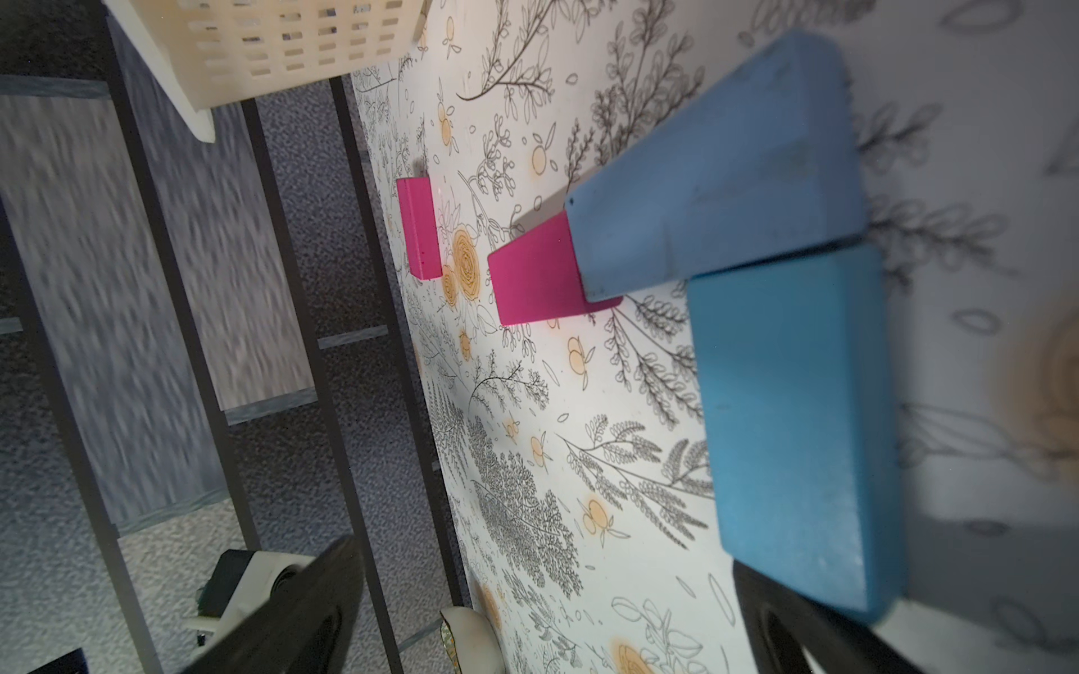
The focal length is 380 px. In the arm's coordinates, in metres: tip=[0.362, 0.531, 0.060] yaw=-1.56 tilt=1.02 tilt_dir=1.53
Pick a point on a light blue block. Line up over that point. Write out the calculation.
Light blue block: at (799, 425)
Where the gripper would land: (675, 481)
Gap right in the image ≈ 0.031 m
Gap up in the image ≈ 0.045 m
Image right, in the arm's axes = (cos(yaw), sin(yaw)) = (cos(-1.56), sin(-1.56)) = (0.011, -1.000)
Image up, in the arm's axes = (-sin(yaw), cos(yaw)) = (1.000, 0.011)
Move = gap right × image right + gap up × image up = 0.031 × (0.011, -1.000) + 0.045 × (1.000, 0.011) = (0.045, -0.031) m
Target = tip + move = (0.362, 0.531) + (0.045, -0.031) = (0.407, 0.500) m
Distance to move = √(0.045² + (-0.031)²) = 0.055 m
Already lined up (within 0.02 m)? 0.055 ≥ 0.02, so no
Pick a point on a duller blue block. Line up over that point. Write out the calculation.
Duller blue block: at (717, 197)
Where the gripper would land: (675, 481)
Gap right in the image ≈ 0.008 m
Gap up in the image ≈ 0.079 m
Image right, in the arm's axes = (cos(yaw), sin(yaw)) = (cos(-1.56), sin(-1.56)) = (0.011, -1.000)
Image up, in the arm's axes = (-sin(yaw), cos(yaw)) = (1.000, 0.011)
Move = gap right × image right + gap up × image up = 0.008 × (0.011, -1.000) + 0.079 × (1.000, 0.011) = (0.079, -0.007) m
Target = tip + move = (0.362, 0.531) + (0.079, -0.007) = (0.441, 0.524) m
Distance to move = √(0.079² + (-0.007)²) = 0.079 m
Already lined up (within 0.02 m)? 0.079 ≥ 0.02, so no
